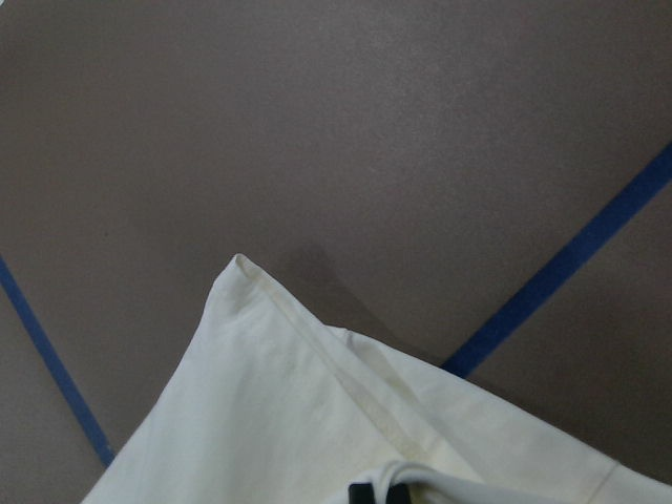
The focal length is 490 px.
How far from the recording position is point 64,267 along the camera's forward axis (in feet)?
0.944

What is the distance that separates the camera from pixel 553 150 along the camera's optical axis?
201mm

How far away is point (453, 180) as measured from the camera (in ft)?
0.697

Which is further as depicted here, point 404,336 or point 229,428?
point 229,428

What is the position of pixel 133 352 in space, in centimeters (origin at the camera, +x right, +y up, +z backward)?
(-10.9, -5.4, -25.9)

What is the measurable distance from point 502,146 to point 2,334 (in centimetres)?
30.6

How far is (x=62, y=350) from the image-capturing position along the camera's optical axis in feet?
0.912

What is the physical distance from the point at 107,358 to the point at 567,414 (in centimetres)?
22.7

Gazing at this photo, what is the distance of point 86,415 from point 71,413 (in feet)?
0.037

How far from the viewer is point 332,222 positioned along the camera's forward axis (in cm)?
22.8

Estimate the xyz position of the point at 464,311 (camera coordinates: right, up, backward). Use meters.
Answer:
(0.053, -0.025, -0.200)

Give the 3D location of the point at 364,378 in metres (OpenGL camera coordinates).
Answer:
(0.011, -0.053, -0.201)

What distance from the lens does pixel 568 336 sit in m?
0.185

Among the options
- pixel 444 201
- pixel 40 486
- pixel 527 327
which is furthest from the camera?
pixel 40 486

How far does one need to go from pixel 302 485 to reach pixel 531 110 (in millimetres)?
188

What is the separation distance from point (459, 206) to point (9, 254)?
0.912ft

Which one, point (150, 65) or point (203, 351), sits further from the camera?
point (150, 65)

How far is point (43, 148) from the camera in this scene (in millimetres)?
311

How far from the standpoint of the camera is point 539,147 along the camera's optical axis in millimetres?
203

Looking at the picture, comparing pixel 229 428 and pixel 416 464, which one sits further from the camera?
pixel 229 428

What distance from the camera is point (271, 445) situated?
0.716ft

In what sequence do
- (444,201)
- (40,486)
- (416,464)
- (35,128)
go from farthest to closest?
1. (35,128)
2. (40,486)
3. (444,201)
4. (416,464)

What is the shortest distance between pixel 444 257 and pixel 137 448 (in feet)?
0.594
